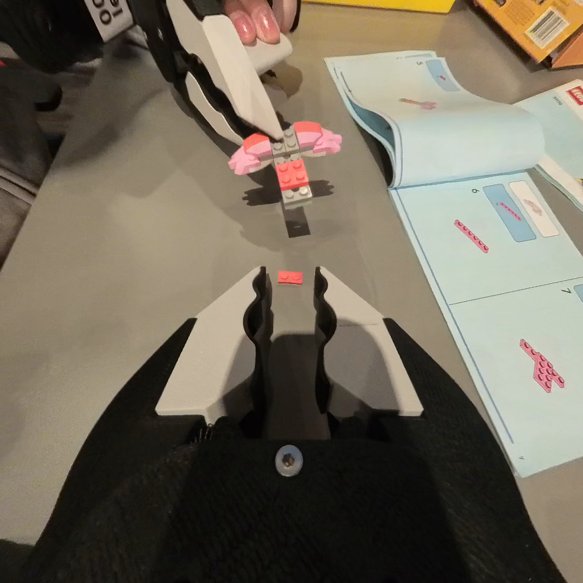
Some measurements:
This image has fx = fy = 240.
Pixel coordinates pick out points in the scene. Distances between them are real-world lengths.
How far is it from the spot at pixel column 196, row 365 over to the spot at pixel column 554, row 66?
about 46.4 centimetres
what is distance of the spot at pixel column 543, row 209 to the camera
about 19.8 centimetres
What's the camera depth reading for the spot at pixel column 196, row 365?
about 7.5 centimetres
Which of these is closer to the viewer: the spot at pixel column 537, row 76 or the spot at pixel column 499, row 238?
the spot at pixel column 499, row 238
More than 8 centimetres between the camera and the spot at pixel column 170, row 315?
yes
how far between the spot at pixel column 20, row 403 and the spot at pixel column 499, row 238
about 32.4 centimetres
Taking depth into account, what's the distance between the spot at pixel column 537, row 76 and the spot at pixel column 543, row 209?
about 19.6 centimetres
What's the camera's distance to the spot at pixel column 20, row 403?
about 13.1 centimetres
